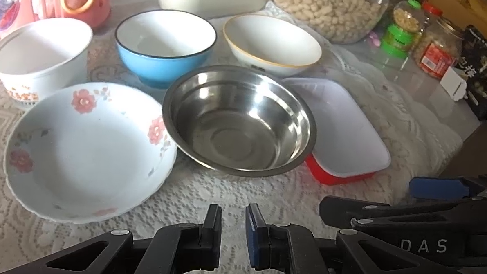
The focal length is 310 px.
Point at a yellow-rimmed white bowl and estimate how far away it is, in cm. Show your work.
Location: (271, 43)
Edge pixels: (222, 29), (318, 60)
Apparent size = sqrt((318 - 222)^2 + (60 - 29)^2) = 101 px
Actual size: about 15.2 cm
Distance from the camera = focal length * actual size / apparent size = 310 * 15.2 / 101 = 46.7 cm
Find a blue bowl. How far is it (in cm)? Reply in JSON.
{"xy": [165, 45], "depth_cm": 45.0}
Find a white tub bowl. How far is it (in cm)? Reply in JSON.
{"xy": [39, 61], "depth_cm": 37.4}
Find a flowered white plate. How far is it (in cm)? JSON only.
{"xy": [87, 149], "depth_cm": 32.0}
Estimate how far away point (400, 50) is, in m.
0.658
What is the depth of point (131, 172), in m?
0.310
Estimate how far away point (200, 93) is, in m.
0.374
